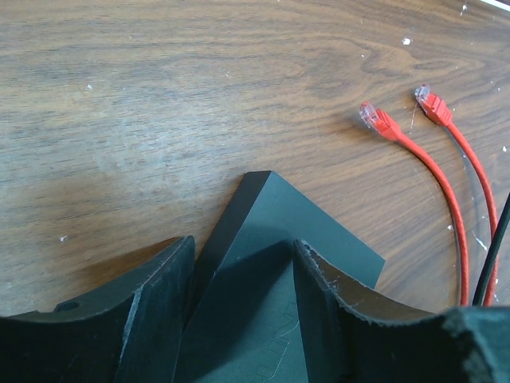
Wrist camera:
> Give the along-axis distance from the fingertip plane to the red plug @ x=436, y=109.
13.0 cm
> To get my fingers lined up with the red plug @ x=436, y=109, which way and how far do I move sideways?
14.8 cm to the right
